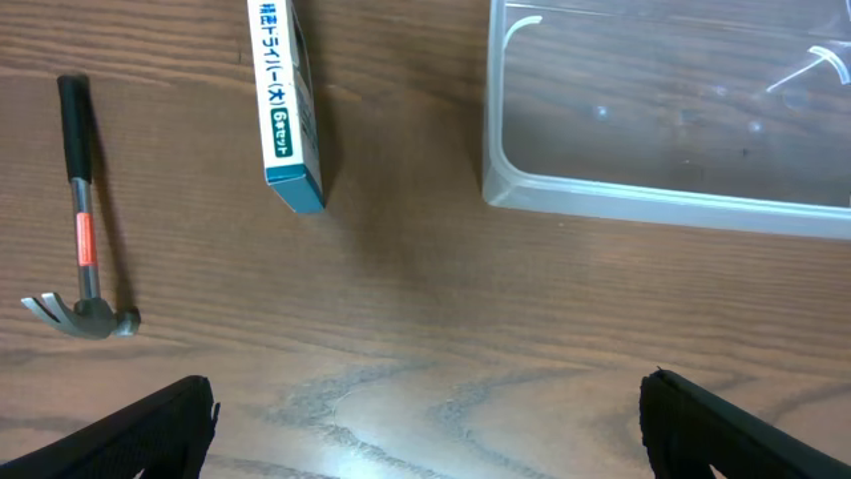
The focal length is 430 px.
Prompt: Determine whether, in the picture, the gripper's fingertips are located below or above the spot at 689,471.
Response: In the picture, the gripper's fingertips are above the spot at 689,471.

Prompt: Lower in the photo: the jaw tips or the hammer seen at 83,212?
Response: In the photo, the jaw tips appear lower than the hammer seen at 83,212.

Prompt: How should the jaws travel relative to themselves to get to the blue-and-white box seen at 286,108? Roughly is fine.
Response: It needs 0.08m left, 0.03m up and 0.17m forward.

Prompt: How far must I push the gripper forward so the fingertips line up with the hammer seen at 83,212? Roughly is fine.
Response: Around 0.18m forward.

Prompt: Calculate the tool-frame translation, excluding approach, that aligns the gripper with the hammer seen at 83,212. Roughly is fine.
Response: You'd move 0.22m left and 0.03m down.

